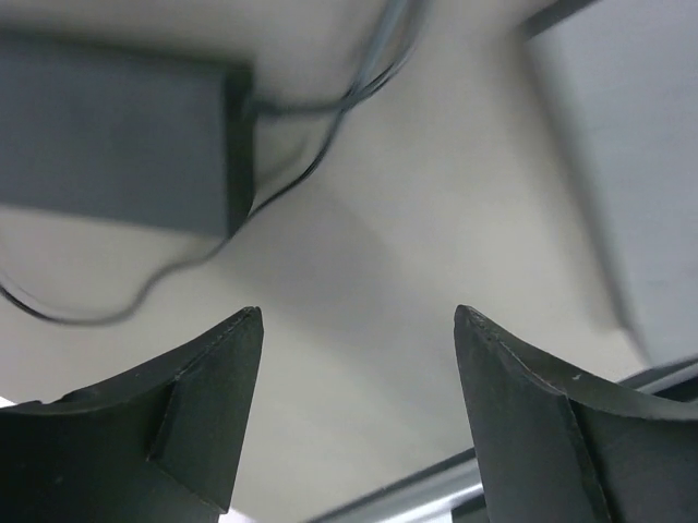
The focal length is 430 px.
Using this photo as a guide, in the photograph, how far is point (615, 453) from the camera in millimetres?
55

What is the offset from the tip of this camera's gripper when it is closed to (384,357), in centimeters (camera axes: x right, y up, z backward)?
(1.5, -3.3, -8.3)

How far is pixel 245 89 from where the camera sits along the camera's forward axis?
13.6 centimetres

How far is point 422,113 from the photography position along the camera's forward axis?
15.4 cm

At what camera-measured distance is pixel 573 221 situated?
0.176 metres

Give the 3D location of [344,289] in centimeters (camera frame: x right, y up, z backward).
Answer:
(-0.5, -1.3, -20.6)

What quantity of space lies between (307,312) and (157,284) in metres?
0.075

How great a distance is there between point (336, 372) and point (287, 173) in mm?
121

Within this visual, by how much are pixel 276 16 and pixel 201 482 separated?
5.42 inches

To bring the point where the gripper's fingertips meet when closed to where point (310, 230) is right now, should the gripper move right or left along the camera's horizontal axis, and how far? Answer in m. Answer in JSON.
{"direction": "left", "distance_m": 0.020}

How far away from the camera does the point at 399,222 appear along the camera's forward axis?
0.597 feet

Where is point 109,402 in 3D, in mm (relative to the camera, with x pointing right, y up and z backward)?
(-40, -23, -68)

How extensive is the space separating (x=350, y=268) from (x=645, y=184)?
119mm

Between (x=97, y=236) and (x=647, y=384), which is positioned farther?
(x=647, y=384)

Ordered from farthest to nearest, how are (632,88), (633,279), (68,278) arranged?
1. (68,278)
2. (633,279)
3. (632,88)

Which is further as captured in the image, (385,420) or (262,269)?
(385,420)

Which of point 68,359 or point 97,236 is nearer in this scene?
point 97,236

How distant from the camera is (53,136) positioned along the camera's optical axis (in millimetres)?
129

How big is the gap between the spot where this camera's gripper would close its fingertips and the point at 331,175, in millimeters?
59

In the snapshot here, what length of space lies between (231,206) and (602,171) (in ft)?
0.423

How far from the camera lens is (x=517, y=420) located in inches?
3.52

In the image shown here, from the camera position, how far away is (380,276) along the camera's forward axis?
199 millimetres

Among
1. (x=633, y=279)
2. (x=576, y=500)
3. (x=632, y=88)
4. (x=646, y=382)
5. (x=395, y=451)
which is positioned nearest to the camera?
(x=576, y=500)

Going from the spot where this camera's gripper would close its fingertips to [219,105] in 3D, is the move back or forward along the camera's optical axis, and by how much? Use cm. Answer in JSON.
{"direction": "back", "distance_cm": 2.8}

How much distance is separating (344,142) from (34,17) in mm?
113

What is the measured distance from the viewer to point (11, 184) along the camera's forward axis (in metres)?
0.141

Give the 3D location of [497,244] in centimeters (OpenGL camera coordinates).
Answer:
(6.3, 0.8, -18.6)
